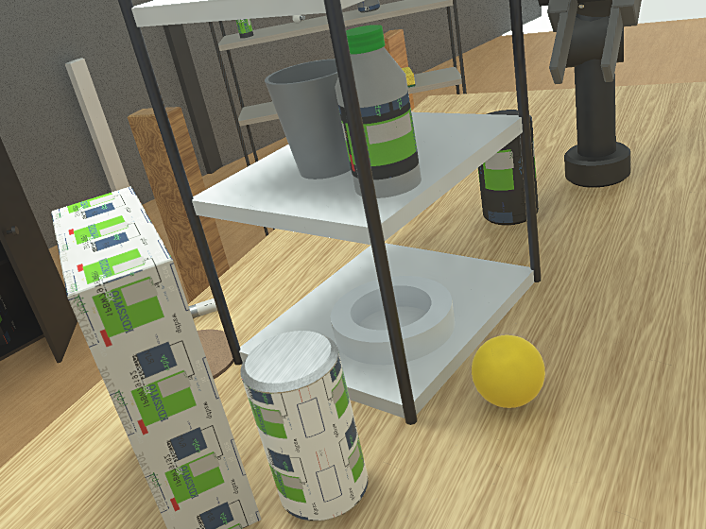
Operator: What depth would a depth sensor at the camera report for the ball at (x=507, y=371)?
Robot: 21.2 in
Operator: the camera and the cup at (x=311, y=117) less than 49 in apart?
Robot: Yes
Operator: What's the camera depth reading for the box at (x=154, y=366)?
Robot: 17.2 in
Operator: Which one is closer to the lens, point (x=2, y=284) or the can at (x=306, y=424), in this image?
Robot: The can at (x=306, y=424)
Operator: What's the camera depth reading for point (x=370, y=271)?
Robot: 30.9 in
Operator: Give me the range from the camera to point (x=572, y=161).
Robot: 35.5 in
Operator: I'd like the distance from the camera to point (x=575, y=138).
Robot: 41.7 in
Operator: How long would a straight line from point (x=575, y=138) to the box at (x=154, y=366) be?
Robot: 31.7 in
